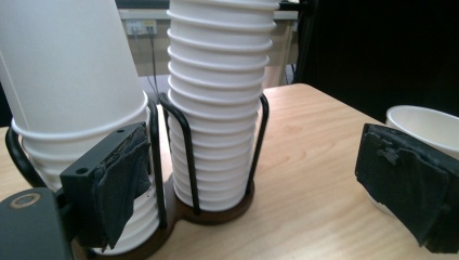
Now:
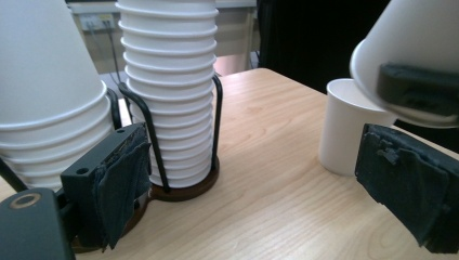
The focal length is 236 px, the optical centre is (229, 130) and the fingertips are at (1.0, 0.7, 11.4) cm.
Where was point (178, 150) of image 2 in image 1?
[214, 171]
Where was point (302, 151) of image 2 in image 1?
[347, 182]
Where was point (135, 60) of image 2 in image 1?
[181, 72]
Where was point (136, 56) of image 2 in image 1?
[182, 68]
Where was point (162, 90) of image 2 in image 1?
[206, 107]
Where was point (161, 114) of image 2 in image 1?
[202, 132]
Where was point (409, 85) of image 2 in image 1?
out of view
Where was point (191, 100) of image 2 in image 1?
[234, 119]
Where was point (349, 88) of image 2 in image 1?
[412, 117]
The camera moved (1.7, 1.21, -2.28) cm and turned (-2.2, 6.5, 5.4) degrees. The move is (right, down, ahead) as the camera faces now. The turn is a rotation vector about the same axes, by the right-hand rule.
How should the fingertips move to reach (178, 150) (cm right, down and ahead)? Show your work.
In image 1: (214, 171)
Lens distortion: small
Without the rotation = (214, 171) rotated by (2.2, -6.5, -5.4) degrees = (191, 165)
Disparity in y = 165 - 150 = 15 px
Pixels from centre = 165 - 130 = 35 px
Depth = (focal length * move down - pixels from centre * move ahead) / disparity = (236 * 1.21 - 35 * (-2.28)) / 15 = (285.56 - (-79.8)) / 15 = 365.36 / 15 = 24.4 cm
Right of the camera = (x - centre x) * depth / focal length = (178 - 229) * 24.4 / 236 = -5.3 cm
Down from the camera = (y - centre y) * depth / focal length = (150 - 130) * 24.4 / 236 = 2.1 cm
From the fingertips = (right, down, depth) - fingertips = (-5.3, 2.1, 24.4) - (1.0, 0.7, 11.4) = (-6.3, 1.4, 13.0) cm
Is that point where the fingertips would close? no
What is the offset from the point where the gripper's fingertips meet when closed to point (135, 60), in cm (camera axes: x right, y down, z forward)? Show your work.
In image 1: (181, 72)
Lens distortion: small
Without the rotation = (181, 72) rotated by (2.2, -6.5, -5.4) degrees = (146, 67)
Disparity in x = 146 - 135 = 11 px
Pixels from centre = 146 - 229 = -83 px
Depth = (focal length * move right - pixels from centre * move ahead) / disparity = (236 * 1.7 - (-83) * (-2.28)) / 11 = (401.2 - 189.24) / 11 = 211.96 / 11 = 19.3 cm
Right of the camera = (x - centre x) * depth / focal length = (135 - 229) * 19.3 / 236 = -7.7 cm
Down from the camera = (y - centre y) * depth / focal length = (60 - 130) * 19.3 / 236 = -5.7 cm
From the fingertips = (right, down, depth) - fingertips = (-7.7, -5.7, 19.3) - (1.0, 0.7, 11.4) = (-8.7, -6.4, 7.9) cm
Is that point where the fingertips would close? no
